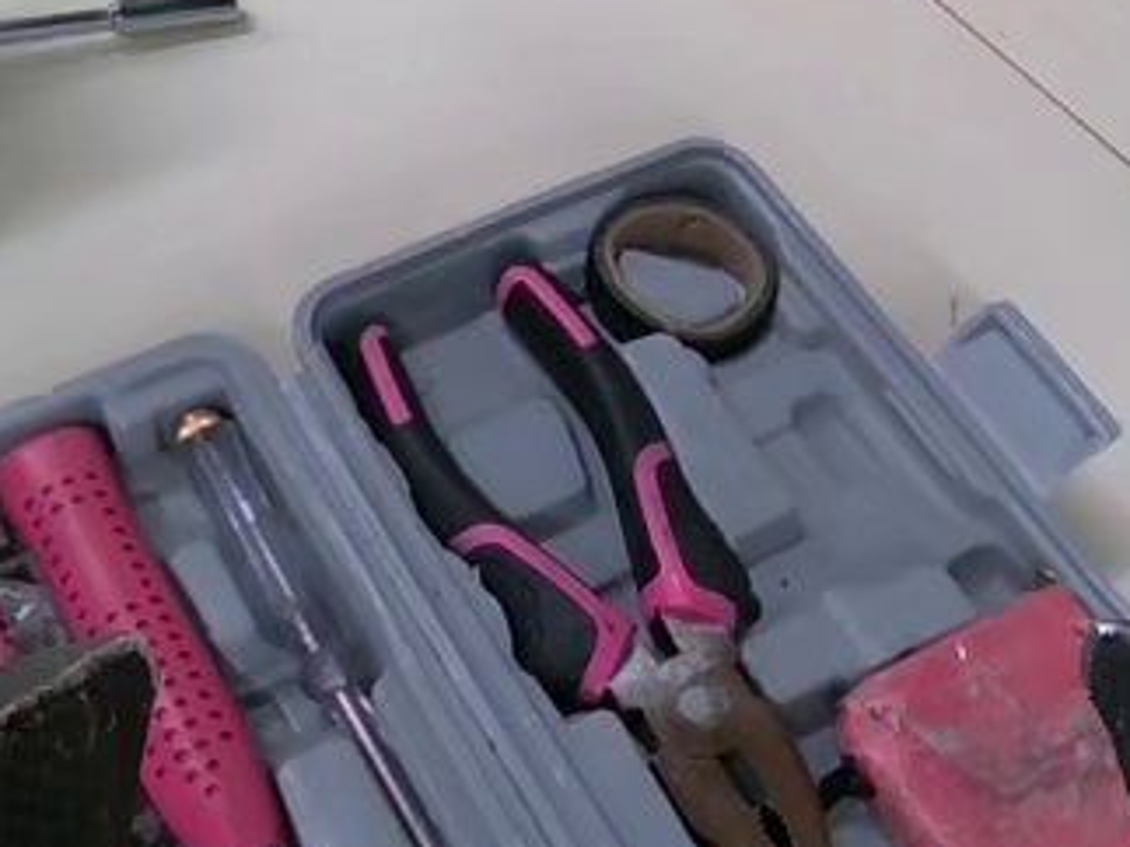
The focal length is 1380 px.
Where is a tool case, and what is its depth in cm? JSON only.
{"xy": [876, 477], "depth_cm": 29.5}
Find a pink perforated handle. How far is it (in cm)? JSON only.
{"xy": [61, 495], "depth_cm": 27.5}
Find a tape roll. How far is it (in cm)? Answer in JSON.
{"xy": [666, 232], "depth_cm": 32.5}
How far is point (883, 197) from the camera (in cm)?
34.6
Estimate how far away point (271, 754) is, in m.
0.26
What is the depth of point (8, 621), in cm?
26.6
